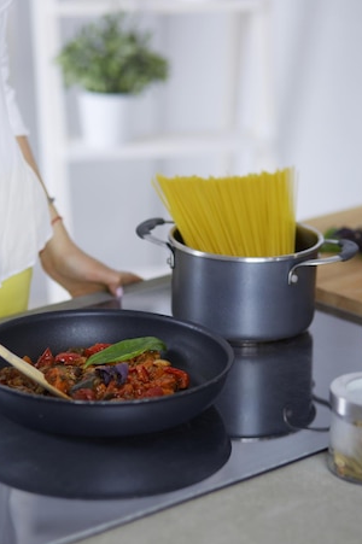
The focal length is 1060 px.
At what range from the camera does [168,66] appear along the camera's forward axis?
3573mm

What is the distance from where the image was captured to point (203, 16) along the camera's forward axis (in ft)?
12.9

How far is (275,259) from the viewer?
1342 millimetres

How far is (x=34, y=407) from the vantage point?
1.06 m

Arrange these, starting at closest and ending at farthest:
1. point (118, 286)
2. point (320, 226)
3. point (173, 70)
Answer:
point (118, 286) → point (320, 226) → point (173, 70)

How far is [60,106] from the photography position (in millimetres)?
3400

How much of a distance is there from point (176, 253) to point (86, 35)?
6.99 feet

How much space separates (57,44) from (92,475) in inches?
101

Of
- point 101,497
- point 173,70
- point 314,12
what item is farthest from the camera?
point 173,70

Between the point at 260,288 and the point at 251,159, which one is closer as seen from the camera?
the point at 260,288

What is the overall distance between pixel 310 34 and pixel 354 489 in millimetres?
2649

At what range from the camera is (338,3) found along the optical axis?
3353 millimetres

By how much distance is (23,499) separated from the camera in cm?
100

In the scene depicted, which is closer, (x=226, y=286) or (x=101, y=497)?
(x=101, y=497)

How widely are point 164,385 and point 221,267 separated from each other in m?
0.24

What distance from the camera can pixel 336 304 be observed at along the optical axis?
5.27ft

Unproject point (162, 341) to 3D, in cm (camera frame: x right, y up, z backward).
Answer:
(-2, -8, -129)

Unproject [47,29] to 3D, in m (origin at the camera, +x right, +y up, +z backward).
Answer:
(-0.42, 0.77, -3.38)

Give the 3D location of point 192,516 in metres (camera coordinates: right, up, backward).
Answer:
(0.01, -0.23, -1.00)

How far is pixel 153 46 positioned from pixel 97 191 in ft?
1.94

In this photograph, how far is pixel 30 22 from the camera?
372 centimetres

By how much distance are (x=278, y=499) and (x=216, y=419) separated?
17 cm

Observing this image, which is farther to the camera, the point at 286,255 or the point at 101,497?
the point at 286,255
